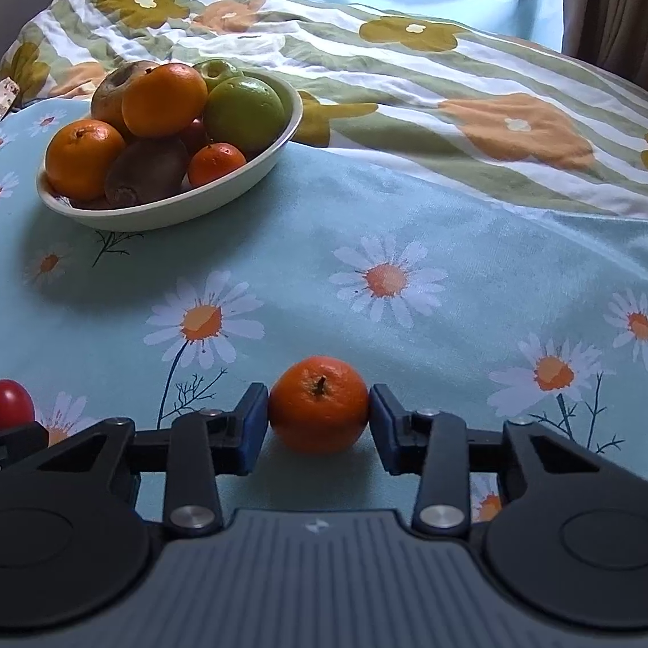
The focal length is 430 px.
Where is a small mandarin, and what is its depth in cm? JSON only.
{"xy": [319, 406], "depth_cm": 13.0}
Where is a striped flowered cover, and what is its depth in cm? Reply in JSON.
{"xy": [424, 85], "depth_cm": 73.2}
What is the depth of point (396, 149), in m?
0.589
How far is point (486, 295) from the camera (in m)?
0.208
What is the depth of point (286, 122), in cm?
26.4
